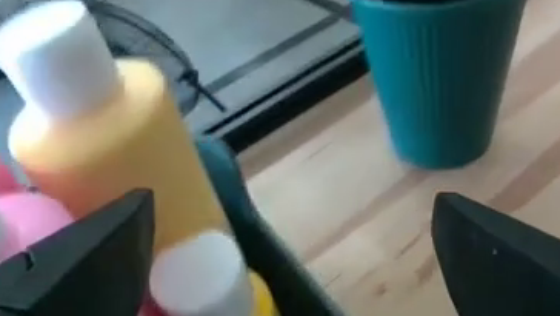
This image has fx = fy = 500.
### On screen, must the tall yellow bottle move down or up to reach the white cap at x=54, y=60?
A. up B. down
A. up

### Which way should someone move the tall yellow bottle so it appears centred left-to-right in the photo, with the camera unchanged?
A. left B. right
B. right

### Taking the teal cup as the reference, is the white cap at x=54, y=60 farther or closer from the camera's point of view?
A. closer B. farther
A. closer

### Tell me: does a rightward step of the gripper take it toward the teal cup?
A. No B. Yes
B. Yes

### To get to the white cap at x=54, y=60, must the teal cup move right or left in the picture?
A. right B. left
B. left

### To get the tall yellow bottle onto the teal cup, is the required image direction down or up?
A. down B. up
B. up

